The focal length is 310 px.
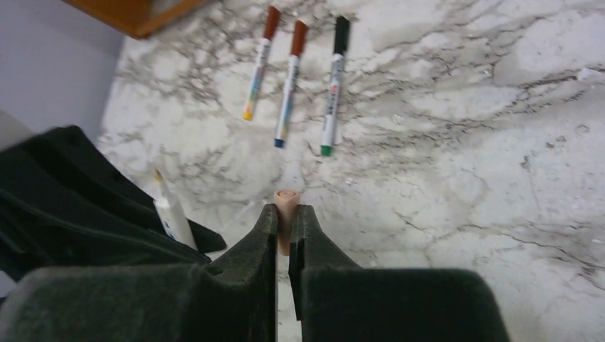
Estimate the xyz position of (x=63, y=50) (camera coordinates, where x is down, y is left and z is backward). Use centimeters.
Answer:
(-23.6, 46.4, -58.7)

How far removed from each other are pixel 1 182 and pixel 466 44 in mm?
308

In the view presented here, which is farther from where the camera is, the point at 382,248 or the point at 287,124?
the point at 287,124

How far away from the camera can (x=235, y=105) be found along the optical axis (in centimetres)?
38.9

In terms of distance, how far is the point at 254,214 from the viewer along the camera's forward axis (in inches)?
13.27

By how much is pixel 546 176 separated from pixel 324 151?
0.555 ft

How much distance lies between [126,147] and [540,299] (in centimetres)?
59.1

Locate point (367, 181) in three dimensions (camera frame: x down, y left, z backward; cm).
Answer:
(0.7, -5.5, -26.9)

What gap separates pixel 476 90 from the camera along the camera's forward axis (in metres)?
0.232

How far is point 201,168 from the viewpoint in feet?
1.330

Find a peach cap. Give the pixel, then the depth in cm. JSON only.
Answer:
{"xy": [285, 200], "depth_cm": 13.6}

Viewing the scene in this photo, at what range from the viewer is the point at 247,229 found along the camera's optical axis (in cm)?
33.9

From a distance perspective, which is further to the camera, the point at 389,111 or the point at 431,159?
the point at 389,111

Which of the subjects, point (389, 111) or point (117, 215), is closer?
point (117, 215)

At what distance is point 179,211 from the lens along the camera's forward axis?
17.9cm

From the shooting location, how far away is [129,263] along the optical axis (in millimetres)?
180

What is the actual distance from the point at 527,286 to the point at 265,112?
0.939ft

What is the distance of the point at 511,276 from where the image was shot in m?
0.199
